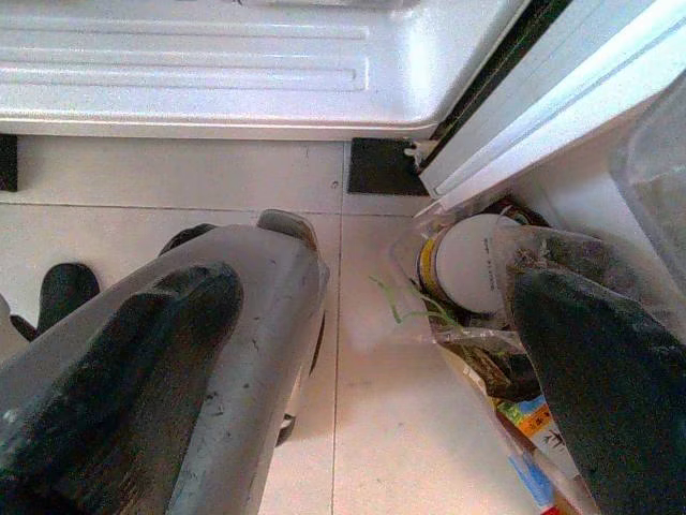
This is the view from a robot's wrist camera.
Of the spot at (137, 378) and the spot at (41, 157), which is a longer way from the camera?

the spot at (41, 157)

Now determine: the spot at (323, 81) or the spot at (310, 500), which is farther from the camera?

the spot at (310, 500)

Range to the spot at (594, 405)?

roughly 7.5 cm

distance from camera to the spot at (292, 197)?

roughly 58.8 cm

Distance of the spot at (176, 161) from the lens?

roughly 56.9 cm

